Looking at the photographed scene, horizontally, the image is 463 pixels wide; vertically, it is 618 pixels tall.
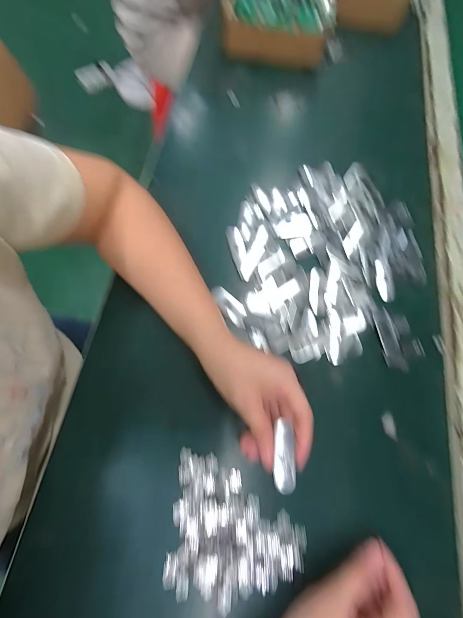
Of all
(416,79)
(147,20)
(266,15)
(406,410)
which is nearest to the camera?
(406,410)

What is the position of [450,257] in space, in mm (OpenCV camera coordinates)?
(284, -67, 377)

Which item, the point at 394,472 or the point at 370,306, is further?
the point at 370,306

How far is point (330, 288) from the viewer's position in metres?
0.35

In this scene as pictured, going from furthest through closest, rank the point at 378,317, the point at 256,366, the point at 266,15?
1. the point at 266,15
2. the point at 378,317
3. the point at 256,366

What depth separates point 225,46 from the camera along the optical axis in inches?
19.59

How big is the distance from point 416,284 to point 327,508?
27.5 cm

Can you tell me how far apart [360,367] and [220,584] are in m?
0.24

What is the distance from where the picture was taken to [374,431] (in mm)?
305

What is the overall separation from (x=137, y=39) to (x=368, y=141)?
2.098 ft

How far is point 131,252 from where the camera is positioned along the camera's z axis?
31.8 cm

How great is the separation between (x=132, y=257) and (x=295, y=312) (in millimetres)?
194

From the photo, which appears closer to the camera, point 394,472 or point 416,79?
point 394,472

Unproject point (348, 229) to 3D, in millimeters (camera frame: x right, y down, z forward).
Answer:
(152, -103, 379)

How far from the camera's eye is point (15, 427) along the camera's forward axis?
0.25 meters

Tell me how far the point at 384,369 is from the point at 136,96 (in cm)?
163.6

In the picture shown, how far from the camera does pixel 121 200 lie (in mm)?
316

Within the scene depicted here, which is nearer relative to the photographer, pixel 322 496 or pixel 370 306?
pixel 322 496

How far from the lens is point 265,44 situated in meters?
0.48

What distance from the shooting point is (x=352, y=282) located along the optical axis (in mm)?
357

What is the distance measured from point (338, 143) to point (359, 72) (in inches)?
5.70

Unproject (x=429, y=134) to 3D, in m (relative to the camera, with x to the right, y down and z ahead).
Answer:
(0.299, -0.263, 0.439)

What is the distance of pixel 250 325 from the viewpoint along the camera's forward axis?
1.095ft
